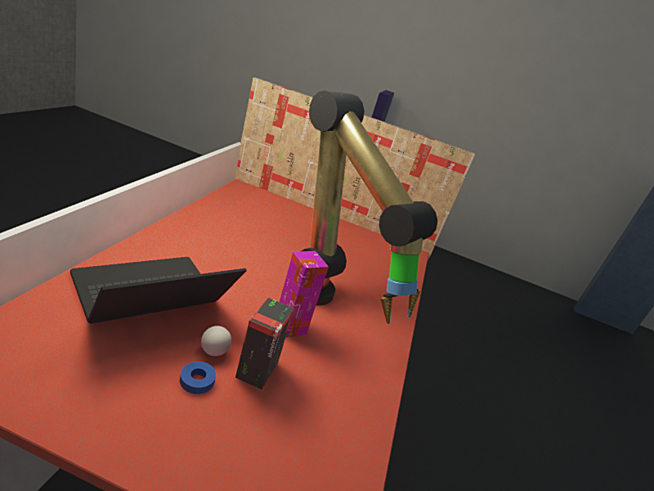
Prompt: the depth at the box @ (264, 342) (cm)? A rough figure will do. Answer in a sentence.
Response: From the viewpoint of this photo, the box @ (264, 342) is 90 cm away.

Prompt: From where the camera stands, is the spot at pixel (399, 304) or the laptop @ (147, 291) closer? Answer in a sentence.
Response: Of the spot at pixel (399, 304) and the laptop @ (147, 291), the lower depth value goes to the laptop @ (147, 291).

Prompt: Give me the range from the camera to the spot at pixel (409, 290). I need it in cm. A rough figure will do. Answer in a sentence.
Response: In camera coordinates, the spot at pixel (409, 290) has a depth of 108 cm.

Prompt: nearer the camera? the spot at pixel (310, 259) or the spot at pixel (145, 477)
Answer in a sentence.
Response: Comparing how far the spot at pixel (310, 259) and the spot at pixel (145, 477) are from the camera, the nearer is the spot at pixel (145, 477).

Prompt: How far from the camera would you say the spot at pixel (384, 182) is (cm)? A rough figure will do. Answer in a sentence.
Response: From where the picture was taken, the spot at pixel (384, 182) is about 107 cm away.

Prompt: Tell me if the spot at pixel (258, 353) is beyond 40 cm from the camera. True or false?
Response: True

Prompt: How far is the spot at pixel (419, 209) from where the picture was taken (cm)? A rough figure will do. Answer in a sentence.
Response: The distance from the camera to the spot at pixel (419, 209) is 105 cm.

